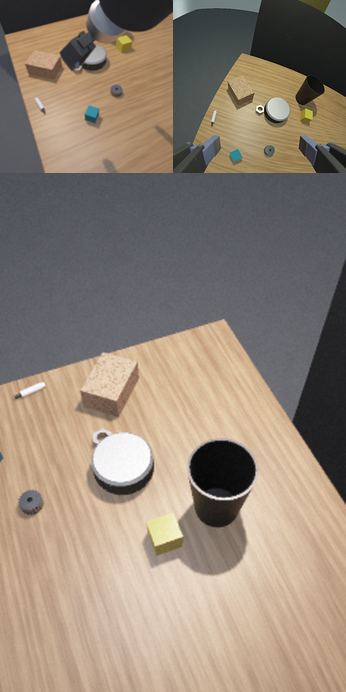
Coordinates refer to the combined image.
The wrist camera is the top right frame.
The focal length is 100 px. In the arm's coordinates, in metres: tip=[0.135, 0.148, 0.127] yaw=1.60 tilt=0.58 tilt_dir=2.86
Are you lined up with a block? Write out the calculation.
Block: at (236, 154)
Spot straight below the gripper: (247, 148)
Offset right in the picture ≈ -0.032 m
Offset up in the picture ≈ -0.020 m
Picture right, in the arm's axes = (cos(yaw), sin(yaw)) = (cos(1.60), sin(1.60)) = (-0.029, 1.000)
Picture up, in the arm's axes = (-sin(yaw), cos(yaw)) = (-1.000, -0.029)
Move = offset right · picture right + offset up · picture up = -0.032 · (-0.029, 1.000) + (-0.020) · (-1.000, -0.029) = (0.021, -0.031) m
Goal = tip + move = (0.135, 0.148) + (0.021, -0.031) = (0.156, 0.117) m
Length of the move = √(0.021² + (-0.031)²) = 0.037 m
Lined up (within 0.02 m)? 0.037 ≥ 0.02, so no
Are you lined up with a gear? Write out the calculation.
Gear: at (271, 150)
Spot straight below the gripper: (247, 148)
Offset right in the picture ≈ 0.068 m
Offset up in the picture ≈ -0.005 m
Picture right, in the arm's axes = (cos(yaw), sin(yaw)) = (cos(1.60), sin(1.60)) = (-0.029, 1.000)
Picture up, in the arm's axes = (-sin(yaw), cos(yaw)) = (-1.000, -0.029)
Move = offset right · picture right + offset up · picture up = 0.068 · (-0.029, 1.000) + (-0.005) · (-1.000, -0.029) = (0.003, 0.068) m
Goal = tip + move = (0.135, 0.148) + (0.003, 0.068) = (0.138, 0.216) m
Length of the move = √(0.003² + 0.068²) = 0.068 m
Lined up (within 0.02 m)? 0.068 ≥ 0.02, so no
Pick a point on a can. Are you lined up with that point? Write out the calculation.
Can: at (276, 110)
Spot straight below the gripper: (247, 148)
Offset right in the picture ≈ 0.083 m
Offset up in the picture ≈ 0.116 m
Picture right, in the arm's axes = (cos(yaw), sin(yaw)) = (cos(1.60), sin(1.60)) = (-0.029, 1.000)
Picture up, in the arm's axes = (-sin(yaw), cos(yaw)) = (-1.000, -0.029)
Move = offset right · picture right + offset up · picture up = 0.083 · (-0.029, 1.000) + 0.116 · (-1.000, -0.029) = (-0.118, 0.080) m
Goal = tip + move = (0.135, 0.148) + (-0.118, 0.080) = (0.017, 0.228) m
Length of the move = √((-0.118)² + 0.080²) = 0.143 m
Lined up (within 0.02 m)? 0.143 ≥ 0.02, so no
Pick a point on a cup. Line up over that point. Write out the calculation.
Cup: at (307, 91)
Spot straight below the gripper: (247, 148)
Offset right in the picture ≈ 0.183 m
Offset up in the picture ≈ 0.170 m
Picture right, in the arm's axes = (cos(yaw), sin(yaw)) = (cos(1.60), sin(1.60)) = (-0.029, 1.000)
Picture up, in the arm's axes = (-sin(yaw), cos(yaw)) = (-1.000, -0.029)
Move = offset right · picture right + offset up · picture up = 0.183 · (-0.029, 1.000) + 0.170 · (-1.000, -0.029) = (-0.175, 0.178) m
Goal = tip + move = (0.135, 0.148) + (-0.175, 0.178) = (-0.040, 0.326) m
Length of the move = √((-0.175)² + 0.178²) = 0.250 m
Already lined up (within 0.02 m)? 0.250 ≥ 0.02, so no
